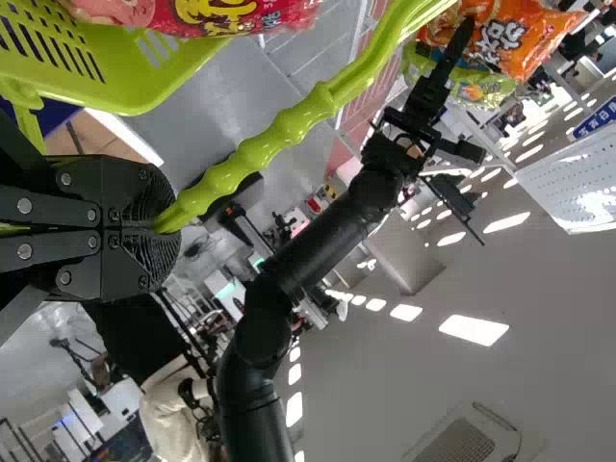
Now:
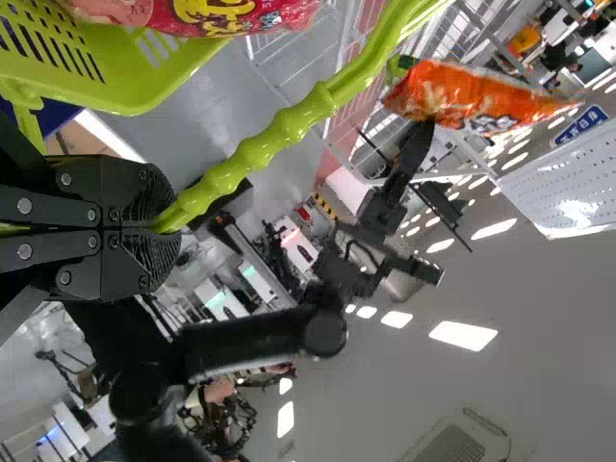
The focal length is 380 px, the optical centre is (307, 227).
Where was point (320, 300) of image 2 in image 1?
moved
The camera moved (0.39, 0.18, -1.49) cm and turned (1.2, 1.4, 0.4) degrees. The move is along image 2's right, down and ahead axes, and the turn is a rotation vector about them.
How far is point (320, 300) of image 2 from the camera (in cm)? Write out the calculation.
In image 1: it moved, so can't triangulate
Depth ≈ 55.2 cm
